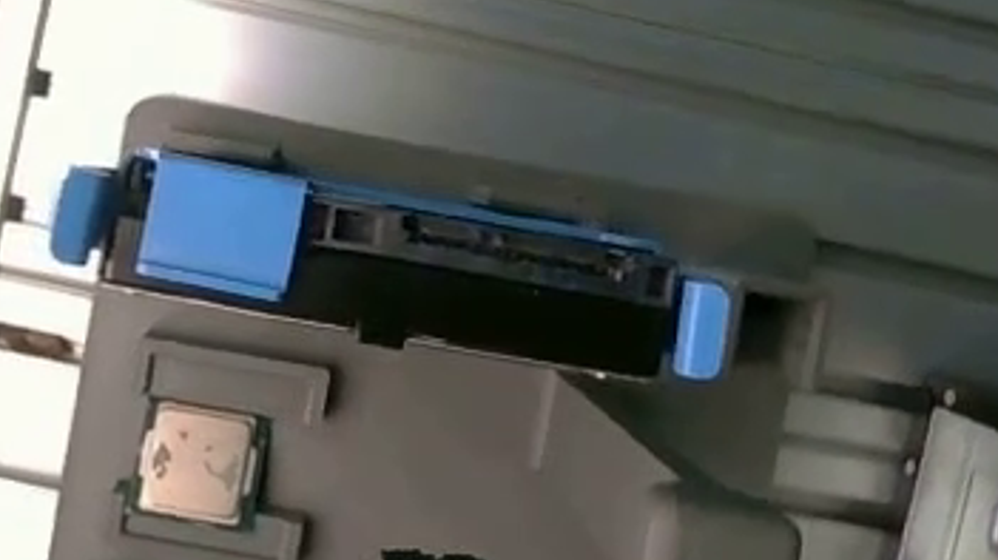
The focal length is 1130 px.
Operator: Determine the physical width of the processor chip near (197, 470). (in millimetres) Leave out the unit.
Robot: 36
